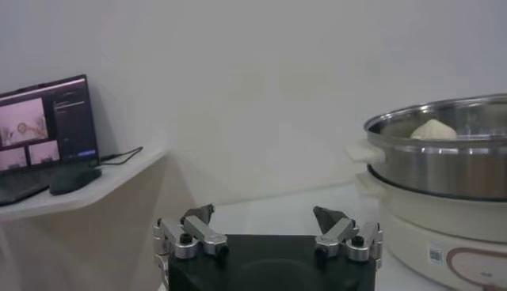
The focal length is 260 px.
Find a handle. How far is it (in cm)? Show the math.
Pixel: (363, 153)
Opposite edges: (345, 151), (383, 151)
Size in pixels = 383 - 345 = 38 px
Real size ~ 5.8 cm
Depth = focal length * real size / size in pixels = 260 * 5.8 / 38 = 39.7 cm
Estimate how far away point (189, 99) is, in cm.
73.3
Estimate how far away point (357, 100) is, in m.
0.693
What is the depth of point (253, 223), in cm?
64.9
